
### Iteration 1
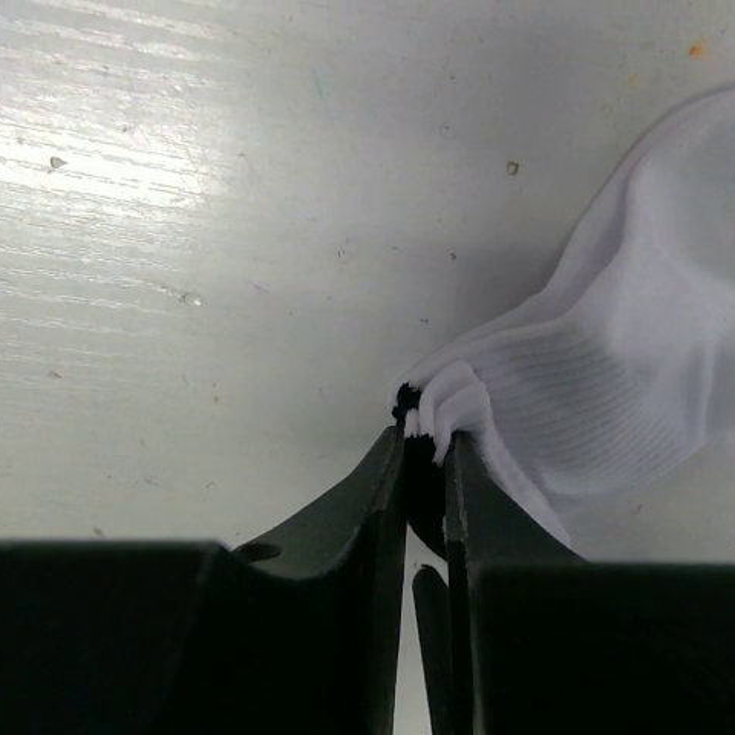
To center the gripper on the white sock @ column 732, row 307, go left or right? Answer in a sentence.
Horizontally, the white sock @ column 732, row 307 is offset from the gripper to the right.


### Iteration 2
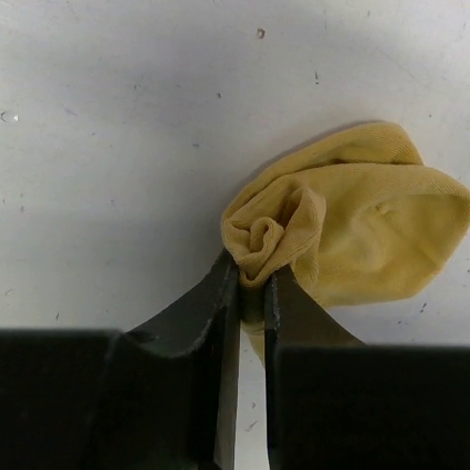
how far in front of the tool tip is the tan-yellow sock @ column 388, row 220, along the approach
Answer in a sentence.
Only counting the approach direction, the tan-yellow sock @ column 388, row 220 is forward of the fingertip plane by 28 mm.

